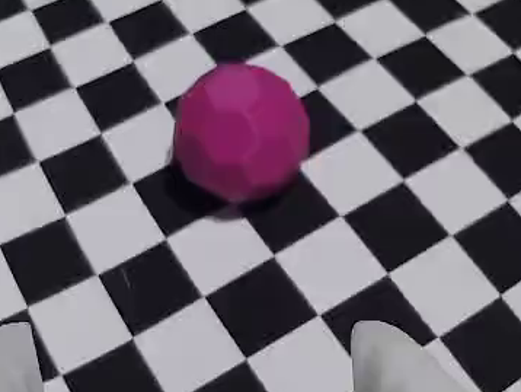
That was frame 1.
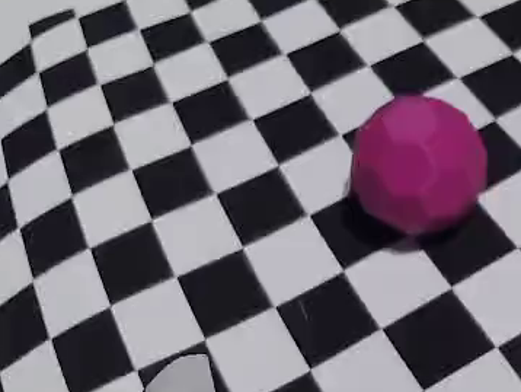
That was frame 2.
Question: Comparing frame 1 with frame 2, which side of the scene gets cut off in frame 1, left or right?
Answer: Left.

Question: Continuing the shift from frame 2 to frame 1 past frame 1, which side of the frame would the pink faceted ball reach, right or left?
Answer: Left.

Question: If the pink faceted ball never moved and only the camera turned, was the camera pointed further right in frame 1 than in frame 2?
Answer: Yes.

